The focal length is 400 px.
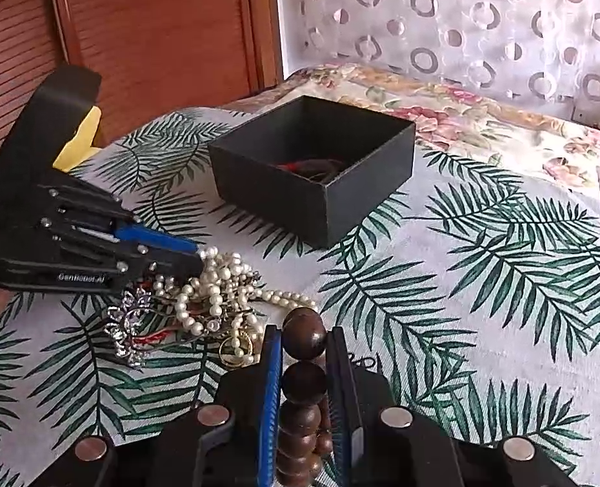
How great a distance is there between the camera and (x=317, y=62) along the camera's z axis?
2261 millimetres

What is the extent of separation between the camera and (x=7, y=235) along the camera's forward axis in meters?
0.161

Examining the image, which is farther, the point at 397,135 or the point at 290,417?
the point at 397,135

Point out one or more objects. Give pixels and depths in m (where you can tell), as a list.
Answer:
- silver brooch (129,322): 0.239 m
- dark wooden bead bracelet (302,387)
- gold ring (240,345)

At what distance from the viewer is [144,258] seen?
0.227 meters

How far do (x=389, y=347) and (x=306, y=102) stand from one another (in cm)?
26.3

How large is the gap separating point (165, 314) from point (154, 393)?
0.059 metres

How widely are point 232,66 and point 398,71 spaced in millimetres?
1123

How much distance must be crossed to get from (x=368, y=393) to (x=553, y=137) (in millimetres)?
1282

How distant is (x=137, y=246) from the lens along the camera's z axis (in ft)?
0.754

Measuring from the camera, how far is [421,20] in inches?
70.31

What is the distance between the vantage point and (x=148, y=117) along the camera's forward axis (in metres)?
1.089

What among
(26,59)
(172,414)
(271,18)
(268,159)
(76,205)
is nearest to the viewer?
(172,414)

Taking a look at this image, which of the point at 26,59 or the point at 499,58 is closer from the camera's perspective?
the point at 26,59

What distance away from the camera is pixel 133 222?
26.0 centimetres

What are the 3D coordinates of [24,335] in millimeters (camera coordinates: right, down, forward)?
(-211, 70, 244)

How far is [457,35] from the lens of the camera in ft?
5.698

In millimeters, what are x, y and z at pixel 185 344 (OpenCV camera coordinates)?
(-71, 63, 234)
